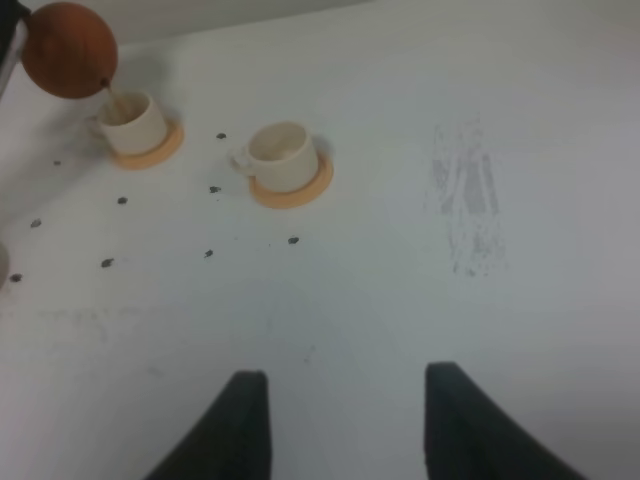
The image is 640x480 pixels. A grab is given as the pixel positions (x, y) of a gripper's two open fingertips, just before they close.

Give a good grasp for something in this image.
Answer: [[94, 146], [166, 109]]

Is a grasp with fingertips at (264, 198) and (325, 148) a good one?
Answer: Yes

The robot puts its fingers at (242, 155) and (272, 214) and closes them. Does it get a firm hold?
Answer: No

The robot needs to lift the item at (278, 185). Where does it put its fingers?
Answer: [[241, 194], [330, 142]]

